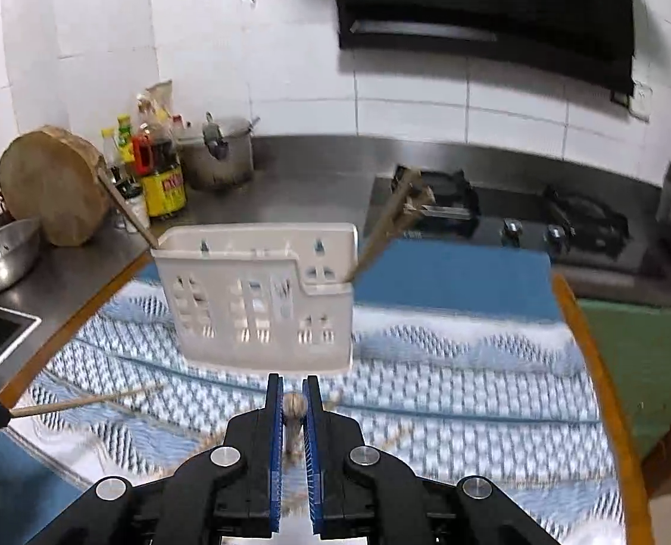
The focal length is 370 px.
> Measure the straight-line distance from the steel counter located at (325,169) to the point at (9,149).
90.3 centimeters
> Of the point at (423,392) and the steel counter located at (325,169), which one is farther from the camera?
the steel counter located at (325,169)
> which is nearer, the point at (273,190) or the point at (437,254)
the point at (437,254)
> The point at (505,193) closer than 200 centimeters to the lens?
yes
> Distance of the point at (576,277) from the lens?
60.2 centimeters
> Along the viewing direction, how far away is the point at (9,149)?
58.7 centimeters
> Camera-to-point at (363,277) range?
53.4 centimeters
